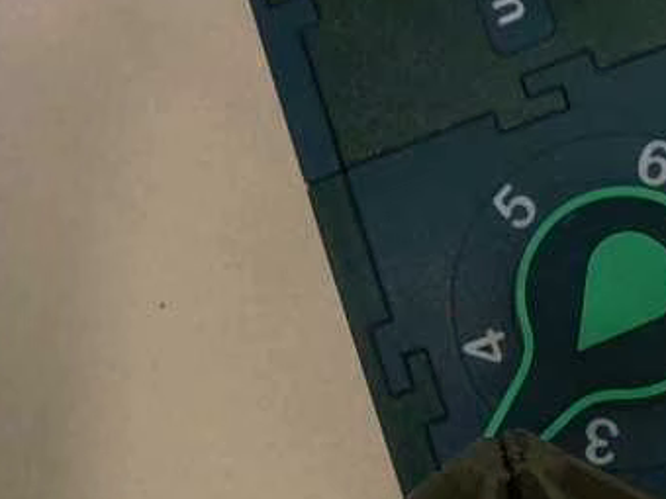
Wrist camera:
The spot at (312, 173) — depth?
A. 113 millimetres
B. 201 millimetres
B
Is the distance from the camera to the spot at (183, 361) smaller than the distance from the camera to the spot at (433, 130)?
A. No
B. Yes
A
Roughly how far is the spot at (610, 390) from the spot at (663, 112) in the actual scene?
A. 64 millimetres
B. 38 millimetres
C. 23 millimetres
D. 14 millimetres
A
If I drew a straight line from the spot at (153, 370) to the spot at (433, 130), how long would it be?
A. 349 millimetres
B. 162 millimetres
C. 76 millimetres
B
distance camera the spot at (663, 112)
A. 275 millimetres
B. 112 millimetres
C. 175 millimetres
C
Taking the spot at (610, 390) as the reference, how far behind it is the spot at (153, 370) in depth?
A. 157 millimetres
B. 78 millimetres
A
